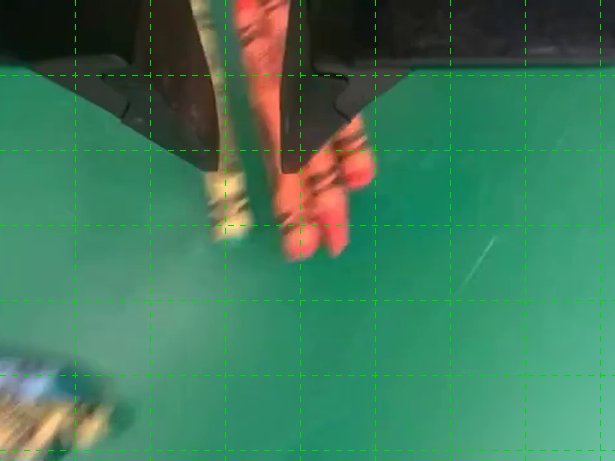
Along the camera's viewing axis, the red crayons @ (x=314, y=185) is 122 millimetres out.
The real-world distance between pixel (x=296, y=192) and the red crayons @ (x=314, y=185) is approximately 6 millimetres.
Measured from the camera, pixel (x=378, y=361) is 122 millimetres away.
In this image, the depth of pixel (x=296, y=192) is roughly 122 millimetres.
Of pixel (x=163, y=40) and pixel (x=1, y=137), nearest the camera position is pixel (x=163, y=40).
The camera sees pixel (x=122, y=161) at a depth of 132 millimetres.
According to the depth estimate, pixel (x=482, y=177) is 128 millimetres from the camera.
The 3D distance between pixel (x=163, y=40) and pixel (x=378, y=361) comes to 99 millimetres.
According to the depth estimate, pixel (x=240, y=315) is 125 millimetres from the camera.
